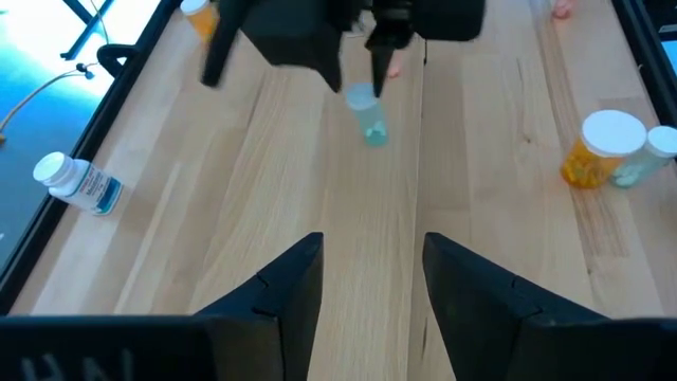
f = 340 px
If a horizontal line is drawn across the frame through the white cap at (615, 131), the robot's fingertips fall below it.
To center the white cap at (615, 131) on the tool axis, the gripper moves 8.6 in to the right and 0.3 in up.
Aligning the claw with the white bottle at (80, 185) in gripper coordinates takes 12.7 in to the left and 2.9 in down.
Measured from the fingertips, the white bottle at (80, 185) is 17.2 in away.
